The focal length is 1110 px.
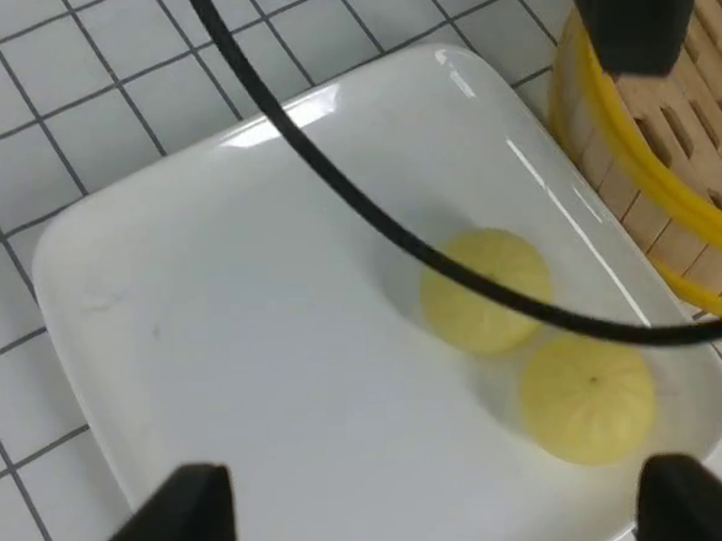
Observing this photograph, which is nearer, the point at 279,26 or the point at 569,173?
the point at 569,173

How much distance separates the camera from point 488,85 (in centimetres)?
53.2

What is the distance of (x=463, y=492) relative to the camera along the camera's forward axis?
46.1 centimetres

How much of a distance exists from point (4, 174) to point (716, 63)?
1.131 feet

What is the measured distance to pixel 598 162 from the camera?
50.1cm

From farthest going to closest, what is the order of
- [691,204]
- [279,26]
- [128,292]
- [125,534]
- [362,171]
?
1. [279,26]
2. [362,171]
3. [128,292]
4. [691,204]
5. [125,534]

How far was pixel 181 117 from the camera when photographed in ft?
1.777

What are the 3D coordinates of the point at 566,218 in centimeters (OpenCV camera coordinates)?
(9.5, -2.4, 51.3)

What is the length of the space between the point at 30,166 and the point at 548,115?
9.86 inches

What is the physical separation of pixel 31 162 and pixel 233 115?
0.097 m

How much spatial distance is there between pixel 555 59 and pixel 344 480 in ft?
0.781

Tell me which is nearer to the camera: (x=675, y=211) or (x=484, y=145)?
(x=675, y=211)

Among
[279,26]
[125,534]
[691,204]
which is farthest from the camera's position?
[279,26]

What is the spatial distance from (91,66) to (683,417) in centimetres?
32.6

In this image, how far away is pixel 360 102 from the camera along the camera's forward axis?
53.5 centimetres

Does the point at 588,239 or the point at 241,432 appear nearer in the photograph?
the point at 241,432

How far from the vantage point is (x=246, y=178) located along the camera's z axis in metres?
0.521

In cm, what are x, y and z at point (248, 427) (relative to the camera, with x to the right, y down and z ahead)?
(-4.7, 6.6, 47.0)

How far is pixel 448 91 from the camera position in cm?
53.9

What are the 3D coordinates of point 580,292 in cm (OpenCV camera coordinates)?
(9.9, 1.0, 50.0)

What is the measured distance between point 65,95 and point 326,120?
128 millimetres

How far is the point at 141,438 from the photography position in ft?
1.526

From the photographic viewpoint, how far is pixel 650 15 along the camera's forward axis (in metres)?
0.328
